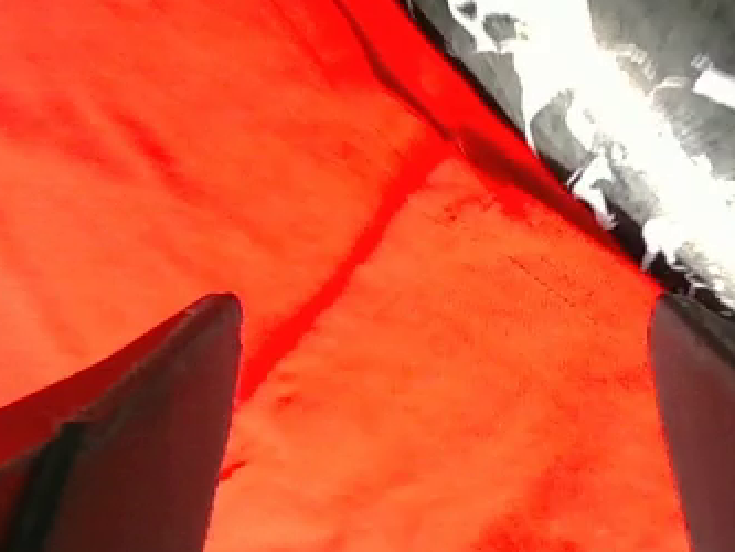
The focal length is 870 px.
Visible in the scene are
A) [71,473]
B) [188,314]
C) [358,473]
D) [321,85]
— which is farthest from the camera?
[358,473]

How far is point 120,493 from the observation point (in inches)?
4.02

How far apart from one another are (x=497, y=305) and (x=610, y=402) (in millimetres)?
40

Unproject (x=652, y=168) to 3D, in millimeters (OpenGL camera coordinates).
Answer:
(62, 23, -183)

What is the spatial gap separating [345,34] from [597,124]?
0.06 m

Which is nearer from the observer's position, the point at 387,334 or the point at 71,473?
the point at 71,473

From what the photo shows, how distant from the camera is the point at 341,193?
0.736 ft

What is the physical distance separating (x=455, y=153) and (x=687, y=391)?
9.3 centimetres

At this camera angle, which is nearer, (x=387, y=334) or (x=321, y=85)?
(x=321, y=85)

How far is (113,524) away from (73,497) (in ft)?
0.04

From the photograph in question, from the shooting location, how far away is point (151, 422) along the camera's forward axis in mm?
111

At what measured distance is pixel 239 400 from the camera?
0.30 m

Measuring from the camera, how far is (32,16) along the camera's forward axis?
0.23 m

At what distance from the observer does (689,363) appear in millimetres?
125

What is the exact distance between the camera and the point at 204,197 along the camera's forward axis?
9.73 inches

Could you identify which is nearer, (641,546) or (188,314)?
(188,314)

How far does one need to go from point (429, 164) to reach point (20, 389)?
0.741 ft

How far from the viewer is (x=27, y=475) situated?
8.2 cm

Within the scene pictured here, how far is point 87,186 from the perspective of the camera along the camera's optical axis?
0.872 ft

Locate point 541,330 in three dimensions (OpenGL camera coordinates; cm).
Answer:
(4.5, -1.4, -22.2)

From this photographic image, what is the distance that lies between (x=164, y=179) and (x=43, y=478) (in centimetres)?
17.3

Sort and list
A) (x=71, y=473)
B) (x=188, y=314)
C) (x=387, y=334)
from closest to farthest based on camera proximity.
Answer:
(x=71, y=473) < (x=188, y=314) < (x=387, y=334)

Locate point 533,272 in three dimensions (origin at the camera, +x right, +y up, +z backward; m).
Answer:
(0.041, 0.001, -0.212)
